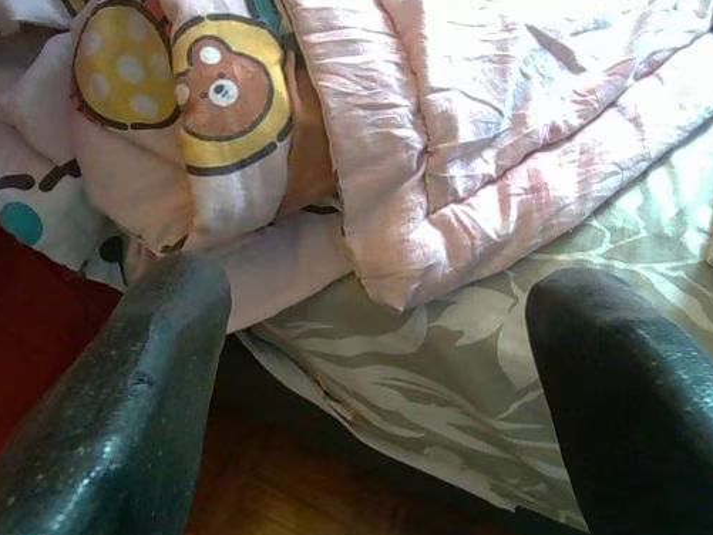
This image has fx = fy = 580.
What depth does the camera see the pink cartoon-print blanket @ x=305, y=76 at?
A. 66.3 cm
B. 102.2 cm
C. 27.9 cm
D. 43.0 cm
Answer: C
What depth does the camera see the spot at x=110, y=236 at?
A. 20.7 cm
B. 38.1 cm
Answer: B
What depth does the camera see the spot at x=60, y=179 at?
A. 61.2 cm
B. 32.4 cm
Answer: B
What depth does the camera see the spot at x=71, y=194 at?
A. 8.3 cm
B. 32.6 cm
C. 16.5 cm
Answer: B
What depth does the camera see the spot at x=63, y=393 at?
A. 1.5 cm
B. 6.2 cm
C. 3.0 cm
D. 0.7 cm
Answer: B
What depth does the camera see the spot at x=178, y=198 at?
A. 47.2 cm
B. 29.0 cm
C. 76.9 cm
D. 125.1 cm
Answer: B
